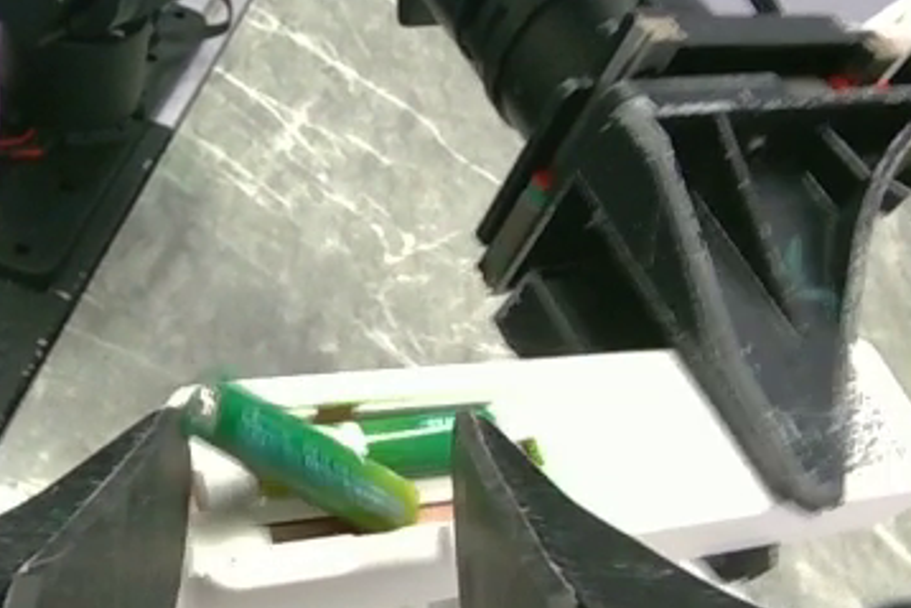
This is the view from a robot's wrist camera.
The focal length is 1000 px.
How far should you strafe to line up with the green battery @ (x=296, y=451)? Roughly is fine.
Left 3 mm.

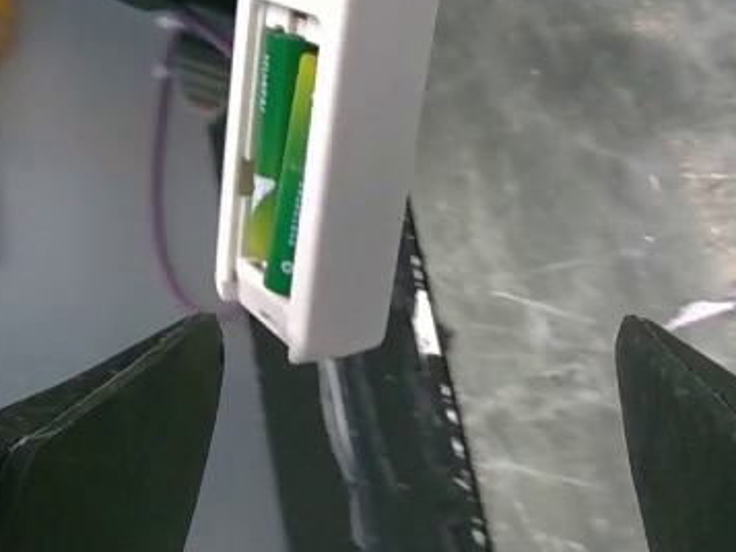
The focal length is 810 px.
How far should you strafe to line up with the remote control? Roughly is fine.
Left 11 mm.

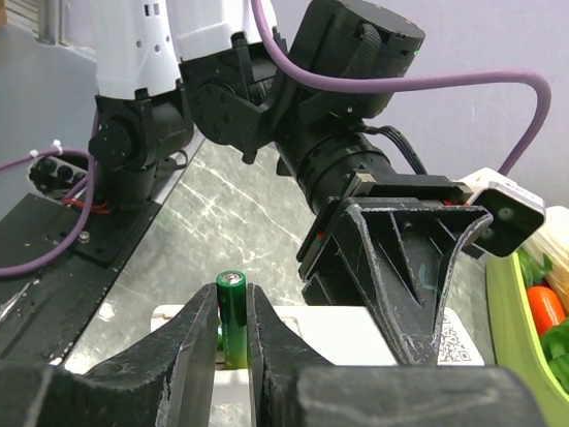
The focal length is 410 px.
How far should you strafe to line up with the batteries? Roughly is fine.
Right 1 mm.

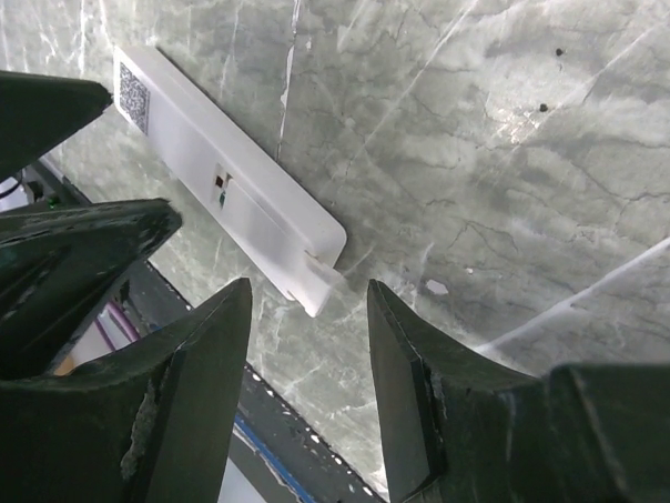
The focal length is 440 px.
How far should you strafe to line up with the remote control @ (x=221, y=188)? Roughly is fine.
Left 38 mm.

